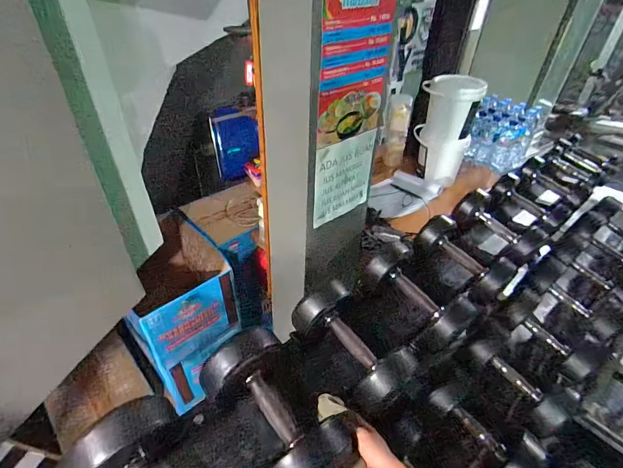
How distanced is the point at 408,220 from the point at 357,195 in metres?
0.460

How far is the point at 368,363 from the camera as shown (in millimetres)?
688

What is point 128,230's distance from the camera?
818 millimetres

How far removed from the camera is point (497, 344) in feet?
3.332

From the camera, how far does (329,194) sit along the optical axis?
0.902 metres

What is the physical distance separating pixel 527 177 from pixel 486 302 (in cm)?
74.6

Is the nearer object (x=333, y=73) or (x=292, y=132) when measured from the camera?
(x=333, y=73)

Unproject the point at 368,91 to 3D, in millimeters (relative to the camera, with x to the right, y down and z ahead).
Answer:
(133, -333, 811)

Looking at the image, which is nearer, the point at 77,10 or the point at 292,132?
the point at 77,10

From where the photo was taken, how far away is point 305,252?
960 millimetres

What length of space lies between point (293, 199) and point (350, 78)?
1.043 ft

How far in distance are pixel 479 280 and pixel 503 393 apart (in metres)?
0.382

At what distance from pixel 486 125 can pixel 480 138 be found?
0.067 metres

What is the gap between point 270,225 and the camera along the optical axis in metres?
1.045

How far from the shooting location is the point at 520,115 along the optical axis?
1692 mm

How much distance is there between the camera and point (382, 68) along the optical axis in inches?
31.27

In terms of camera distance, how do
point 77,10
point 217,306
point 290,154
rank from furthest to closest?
point 217,306
point 290,154
point 77,10

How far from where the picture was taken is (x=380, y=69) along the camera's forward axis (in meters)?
0.793

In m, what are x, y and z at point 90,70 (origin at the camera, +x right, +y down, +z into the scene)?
(-0.399, -0.294, 0.624)

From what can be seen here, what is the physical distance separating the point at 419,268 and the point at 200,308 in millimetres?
656

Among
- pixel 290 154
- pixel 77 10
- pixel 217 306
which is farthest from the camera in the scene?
pixel 217 306

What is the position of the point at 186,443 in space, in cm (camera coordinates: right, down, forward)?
(-22.1, 37.0, 61.1)

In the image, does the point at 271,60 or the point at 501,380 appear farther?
the point at 501,380
